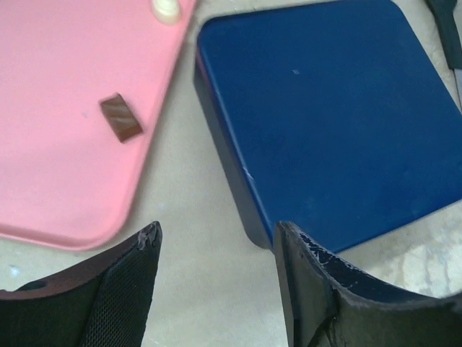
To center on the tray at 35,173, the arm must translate left.
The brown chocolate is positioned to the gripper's left.
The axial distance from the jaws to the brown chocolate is 12.2 cm.
